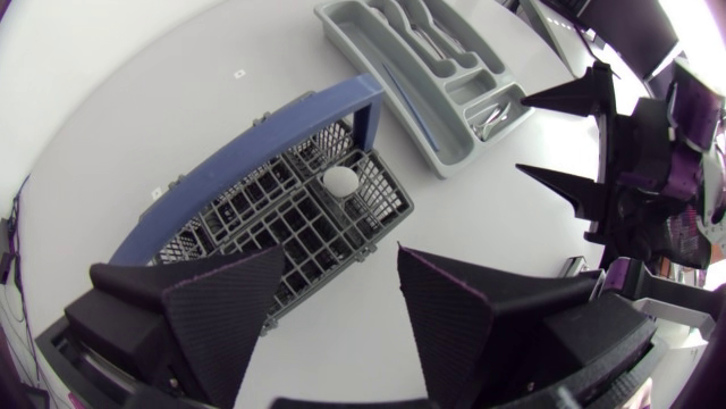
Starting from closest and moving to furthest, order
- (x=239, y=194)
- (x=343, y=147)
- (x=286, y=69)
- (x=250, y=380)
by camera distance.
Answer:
(x=239, y=194), (x=343, y=147), (x=250, y=380), (x=286, y=69)

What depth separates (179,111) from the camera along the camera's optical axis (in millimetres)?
344

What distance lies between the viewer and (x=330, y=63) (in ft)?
1.304

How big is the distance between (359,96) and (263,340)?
300 millimetres

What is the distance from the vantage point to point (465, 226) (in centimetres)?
34.0

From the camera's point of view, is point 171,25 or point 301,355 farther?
point 171,25

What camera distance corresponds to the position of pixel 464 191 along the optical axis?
1.167ft

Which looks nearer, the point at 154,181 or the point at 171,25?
the point at 154,181

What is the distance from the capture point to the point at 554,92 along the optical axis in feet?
0.539

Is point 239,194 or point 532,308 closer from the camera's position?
point 532,308

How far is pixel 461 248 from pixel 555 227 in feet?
0.724

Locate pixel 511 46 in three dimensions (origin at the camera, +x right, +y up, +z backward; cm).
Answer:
(40.4, 35.4, -49.4)

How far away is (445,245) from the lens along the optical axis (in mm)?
328

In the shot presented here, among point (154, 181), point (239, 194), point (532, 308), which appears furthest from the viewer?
point (154, 181)

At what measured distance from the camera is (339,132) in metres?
0.227

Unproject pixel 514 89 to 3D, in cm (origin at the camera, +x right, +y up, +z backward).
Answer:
(31.3, 18.5, -40.1)

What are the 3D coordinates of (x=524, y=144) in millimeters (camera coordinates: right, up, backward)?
(322, 75, -399)

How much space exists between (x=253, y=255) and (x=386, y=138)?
310mm

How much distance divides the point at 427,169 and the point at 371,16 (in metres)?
0.280

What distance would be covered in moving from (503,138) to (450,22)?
272mm

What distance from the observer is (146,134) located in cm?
32.6

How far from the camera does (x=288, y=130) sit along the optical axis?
0.378 ft
